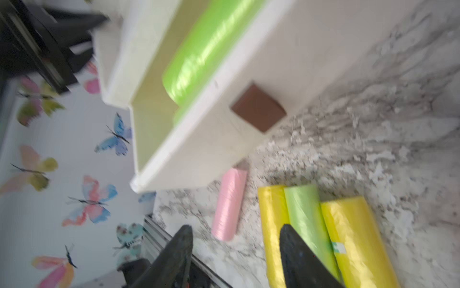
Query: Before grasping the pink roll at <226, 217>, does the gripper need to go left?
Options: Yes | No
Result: Yes
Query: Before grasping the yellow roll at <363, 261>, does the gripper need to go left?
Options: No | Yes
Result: No
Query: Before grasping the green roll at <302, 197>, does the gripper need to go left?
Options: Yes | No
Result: No
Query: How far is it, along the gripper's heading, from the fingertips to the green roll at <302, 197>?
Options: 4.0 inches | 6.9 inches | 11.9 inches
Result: 4.0 inches
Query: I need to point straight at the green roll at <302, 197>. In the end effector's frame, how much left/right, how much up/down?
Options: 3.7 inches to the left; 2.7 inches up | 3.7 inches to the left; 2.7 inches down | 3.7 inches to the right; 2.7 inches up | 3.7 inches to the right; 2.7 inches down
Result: 3.7 inches to the right; 2.7 inches down
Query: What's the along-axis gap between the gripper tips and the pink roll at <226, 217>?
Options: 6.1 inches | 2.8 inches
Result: 6.1 inches
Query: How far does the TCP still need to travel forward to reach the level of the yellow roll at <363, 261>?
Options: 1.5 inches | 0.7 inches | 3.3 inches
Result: 1.5 inches
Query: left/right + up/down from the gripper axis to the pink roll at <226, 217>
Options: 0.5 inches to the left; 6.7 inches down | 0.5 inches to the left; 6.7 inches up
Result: 0.5 inches to the left; 6.7 inches down
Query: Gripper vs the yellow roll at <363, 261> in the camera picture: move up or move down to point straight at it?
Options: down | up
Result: down
